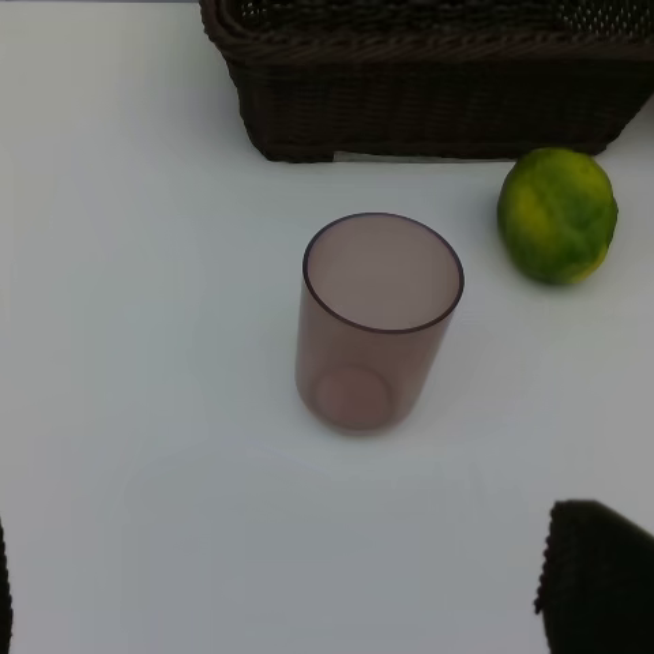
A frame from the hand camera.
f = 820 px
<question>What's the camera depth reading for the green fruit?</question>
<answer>16.9 inches</answer>
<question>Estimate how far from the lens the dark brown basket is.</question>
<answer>19.3 inches</answer>
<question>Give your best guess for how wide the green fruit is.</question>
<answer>2.5 inches</answer>
